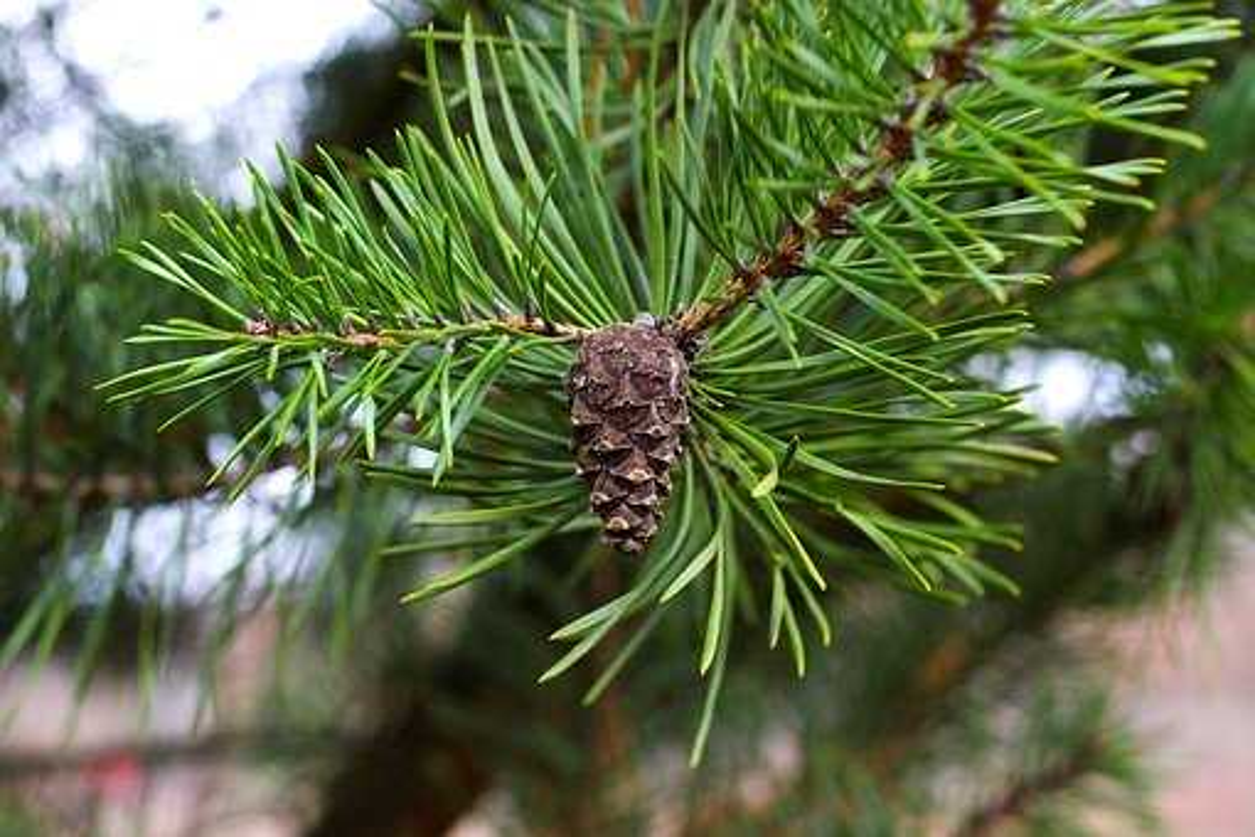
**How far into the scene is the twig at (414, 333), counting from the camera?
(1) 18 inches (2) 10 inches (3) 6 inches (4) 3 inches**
(1)

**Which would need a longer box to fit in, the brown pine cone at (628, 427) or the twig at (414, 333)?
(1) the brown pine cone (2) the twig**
(2)

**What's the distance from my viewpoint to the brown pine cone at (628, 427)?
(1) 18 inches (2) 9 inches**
(1)

